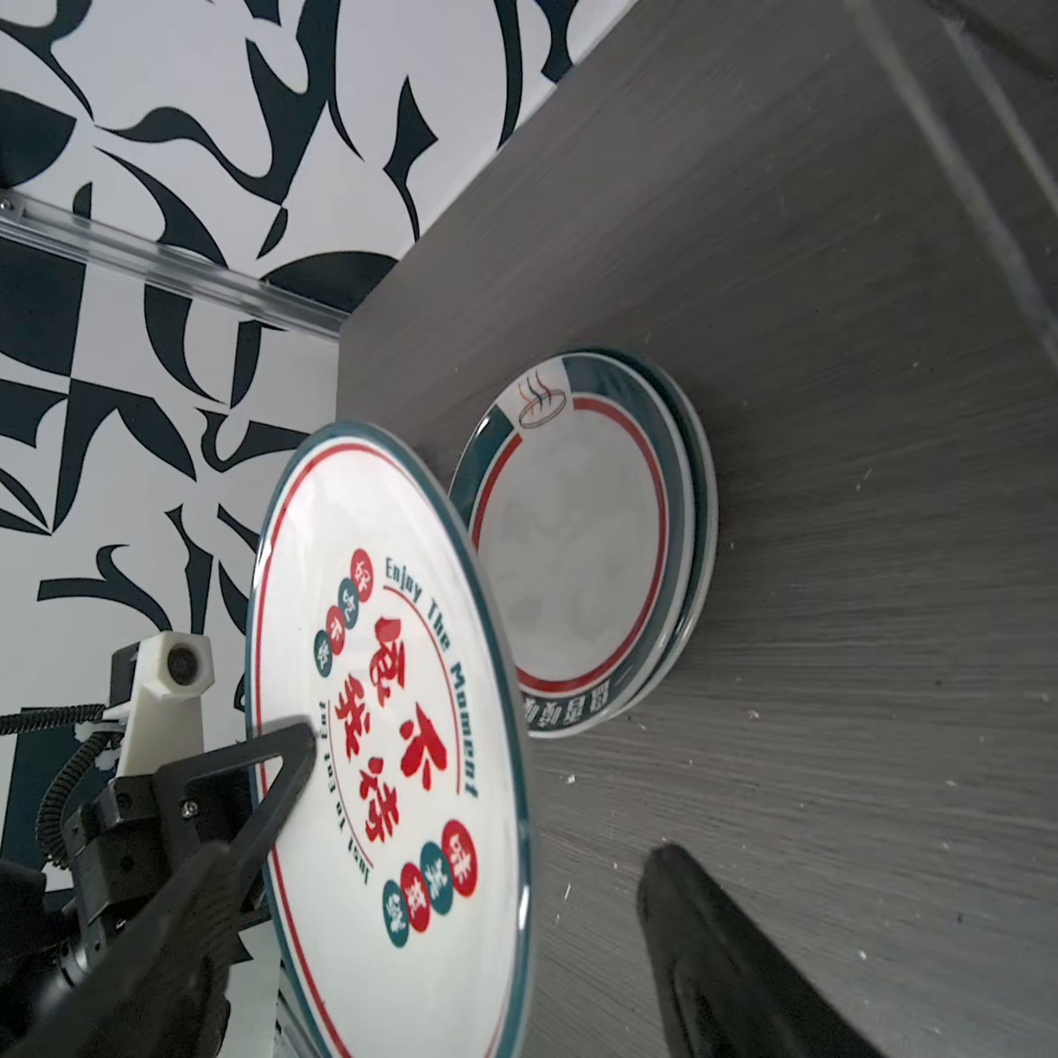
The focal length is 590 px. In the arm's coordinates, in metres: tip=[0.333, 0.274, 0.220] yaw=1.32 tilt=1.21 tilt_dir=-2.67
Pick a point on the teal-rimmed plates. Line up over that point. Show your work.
Teal-rimmed plates: at (587, 549)
Going straight down, the gripper lands at: (982, 803)
Error right in the image ≈ -0.150 m
Error up in the image ≈ 0.117 m
Image right, in the arm's axes = (cos(yaw), sin(yaw)) = (cos(1.32), sin(1.32)) = (0.248, 0.969)
Image up, in the arm's axes = (-sin(yaw), cos(yaw)) = (-0.969, 0.248)
Move = error right * image right + error up * image up = -0.150 * (0.248, 0.969) + 0.117 * (-0.969, 0.248) = (-0.151, -0.116) m
Goal = tip + move = (0.333, 0.274) + (-0.151, -0.116) = (0.182, 0.158) m
Length of the move = sqrt((-0.151)^2 + (-0.116)^2) = 0.190 m
Lined up to begin with (within 0.02 m)? 0.190 >= 0.02, so no
